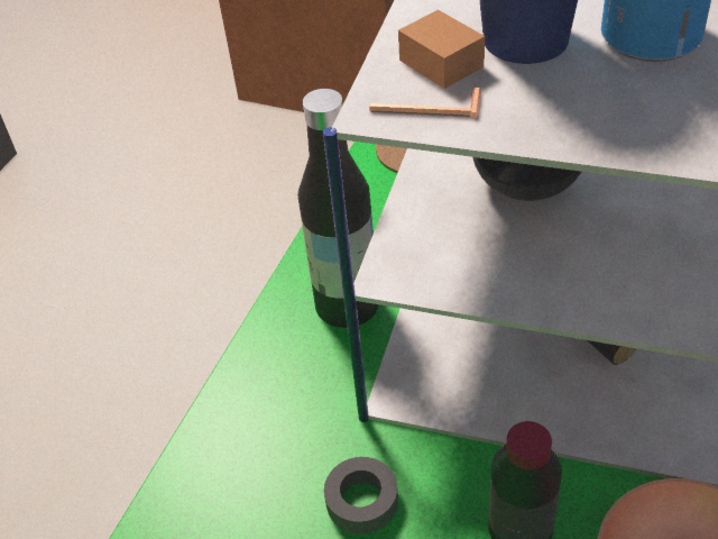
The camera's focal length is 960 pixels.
Is the hex key seen at (432, 110) more distant from the camera than 40 cm? Answer yes or no. Answer: yes
Is the point at (294, 294) more distant from the camera than 200 cm? Answer yes or no. Answer: no
Is the block seen at (441, 48) more distant from the camera than 40 cm? Answer yes or no. Answer: yes
